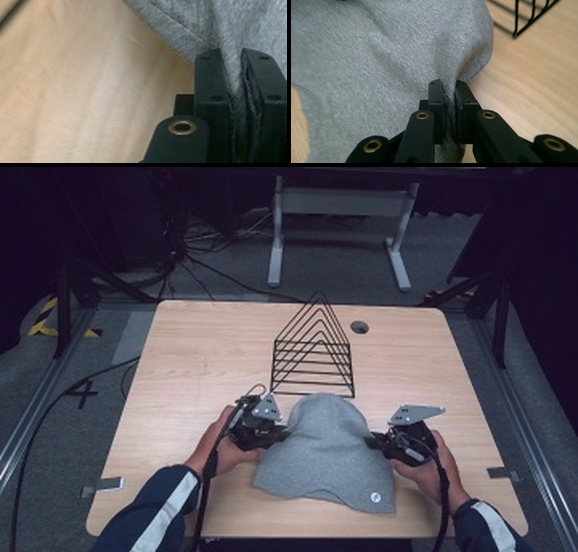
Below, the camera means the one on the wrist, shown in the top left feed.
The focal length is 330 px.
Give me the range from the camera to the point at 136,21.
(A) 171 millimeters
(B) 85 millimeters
(A) 171 millimeters

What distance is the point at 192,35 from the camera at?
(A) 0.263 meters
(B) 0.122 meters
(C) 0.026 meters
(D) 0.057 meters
(B) 0.122 meters

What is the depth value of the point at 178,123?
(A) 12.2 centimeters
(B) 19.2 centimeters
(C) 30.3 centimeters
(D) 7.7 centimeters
(D) 7.7 centimeters

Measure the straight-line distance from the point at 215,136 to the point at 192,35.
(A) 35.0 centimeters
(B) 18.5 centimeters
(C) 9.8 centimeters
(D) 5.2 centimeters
(D) 5.2 centimeters

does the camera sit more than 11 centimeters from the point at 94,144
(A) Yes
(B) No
(A) Yes

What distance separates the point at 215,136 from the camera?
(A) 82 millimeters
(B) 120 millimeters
(A) 82 millimeters

